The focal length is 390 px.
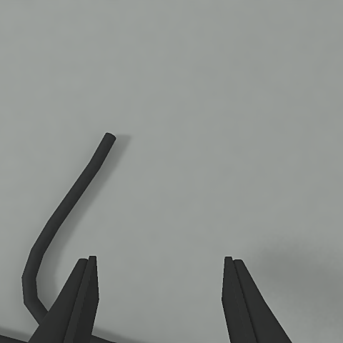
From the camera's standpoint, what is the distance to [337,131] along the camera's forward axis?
0.546 ft

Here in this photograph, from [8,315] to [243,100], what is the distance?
0.120 meters

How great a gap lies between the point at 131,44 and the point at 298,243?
0.106m

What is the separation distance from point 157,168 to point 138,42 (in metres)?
0.059

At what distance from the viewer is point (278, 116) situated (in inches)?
6.51

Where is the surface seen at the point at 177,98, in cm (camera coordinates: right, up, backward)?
(0.2, 3.0, -16.2)

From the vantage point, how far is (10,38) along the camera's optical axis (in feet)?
0.533

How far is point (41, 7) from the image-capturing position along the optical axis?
17.1cm

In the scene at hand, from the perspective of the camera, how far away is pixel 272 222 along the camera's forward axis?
14.8cm

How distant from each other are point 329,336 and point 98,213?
0.090 metres

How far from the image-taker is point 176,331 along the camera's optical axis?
0.424 feet

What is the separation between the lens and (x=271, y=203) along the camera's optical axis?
151 millimetres

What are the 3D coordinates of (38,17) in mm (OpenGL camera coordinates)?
(-57, 67, -169)

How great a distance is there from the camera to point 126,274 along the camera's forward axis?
134 mm

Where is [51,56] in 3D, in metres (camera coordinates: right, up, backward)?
(-0.050, 0.048, -0.162)

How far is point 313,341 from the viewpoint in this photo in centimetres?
13.4
